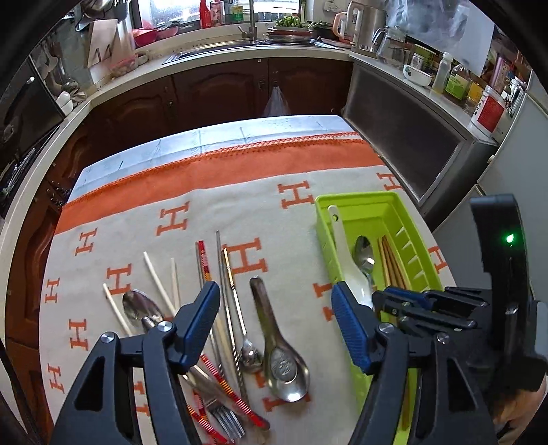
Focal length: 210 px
1. I'd like to know how much farther the spot at pixel (411, 82) is than the spot at pixel (254, 342) from where the camera is. No need to be exact.
10 inches.
2. Length of the straight line joining the spot at pixel (237, 79) and the spot at pixel (411, 82)? No need to be exact.
25 inches.
3. Out of the spot at pixel (328, 249) and the spot at pixel (424, 165), which is closer in?
The spot at pixel (328, 249).
4. Do you think the spot at pixel (410, 274) or the spot at pixel (237, 79) is closer to the camera?
The spot at pixel (410, 274).
5. What's the camera's distance to the spot at pixel (316, 200)? No need to be exact.
9 inches.
6. distance from the spot at pixel (316, 200) to the spot at pixel (328, 249)? No need to be exact.
2 inches.
